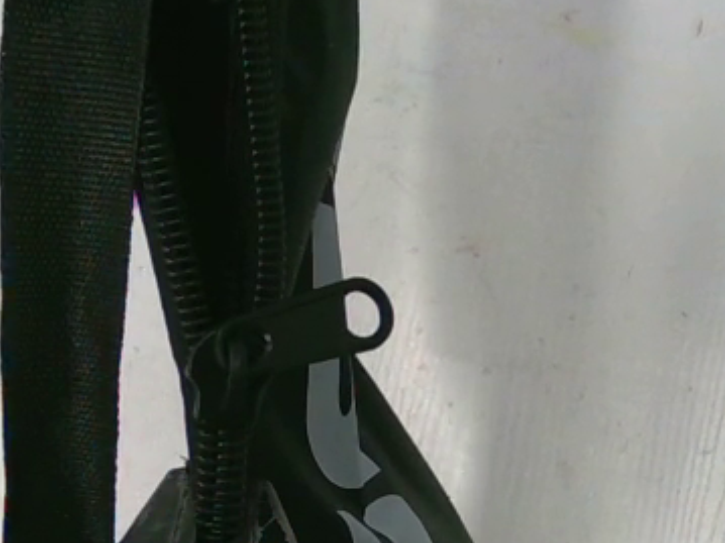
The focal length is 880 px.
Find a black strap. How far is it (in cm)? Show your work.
Position in the image: (77, 1)
Edges: (1, 258), (126, 267)
Size in the image = √((126 - 1)² + (267 - 258)²) = 125 px
Actual size ≈ 1.6 cm
Depth = focal length × actual size / size in the image = 880 × 1.6 / 125 = 11.3 cm
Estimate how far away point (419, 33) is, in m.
0.38
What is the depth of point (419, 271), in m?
0.38
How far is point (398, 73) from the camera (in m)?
0.38
